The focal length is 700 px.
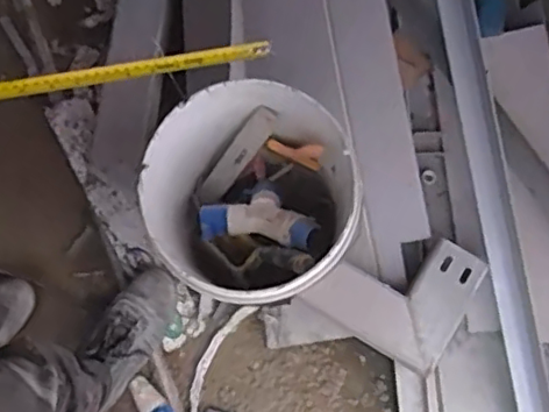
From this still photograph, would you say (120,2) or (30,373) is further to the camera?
(120,2)

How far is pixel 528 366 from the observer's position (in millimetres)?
1342

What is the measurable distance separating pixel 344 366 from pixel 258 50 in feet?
2.657

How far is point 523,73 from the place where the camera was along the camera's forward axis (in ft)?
4.490

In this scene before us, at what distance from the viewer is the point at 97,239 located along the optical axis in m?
1.397

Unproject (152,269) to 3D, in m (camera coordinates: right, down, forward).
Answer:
(-0.227, 0.119, 1.311)

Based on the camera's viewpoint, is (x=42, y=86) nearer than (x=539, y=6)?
Yes

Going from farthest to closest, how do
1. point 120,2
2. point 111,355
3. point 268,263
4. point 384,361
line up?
point 120,2, point 384,361, point 111,355, point 268,263

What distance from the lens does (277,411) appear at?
4.474 ft

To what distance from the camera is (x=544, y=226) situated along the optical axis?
1327mm

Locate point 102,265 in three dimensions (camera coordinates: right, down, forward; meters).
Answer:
(-0.338, 0.118, 1.381)

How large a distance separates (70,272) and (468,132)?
2.753ft

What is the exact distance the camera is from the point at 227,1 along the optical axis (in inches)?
54.30

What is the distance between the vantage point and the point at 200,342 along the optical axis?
4.509 ft

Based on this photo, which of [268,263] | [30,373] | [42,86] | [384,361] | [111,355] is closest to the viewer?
[42,86]

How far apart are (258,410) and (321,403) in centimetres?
12.3

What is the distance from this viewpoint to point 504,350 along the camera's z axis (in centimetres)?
134.4

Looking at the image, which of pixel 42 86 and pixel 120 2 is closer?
pixel 42 86

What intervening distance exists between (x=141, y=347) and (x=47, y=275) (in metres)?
0.256

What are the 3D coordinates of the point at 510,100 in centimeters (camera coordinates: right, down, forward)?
(45.5, -20.3, 136.3)

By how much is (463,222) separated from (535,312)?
0.710 feet

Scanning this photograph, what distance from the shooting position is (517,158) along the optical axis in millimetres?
1364

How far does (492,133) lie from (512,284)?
0.297 metres
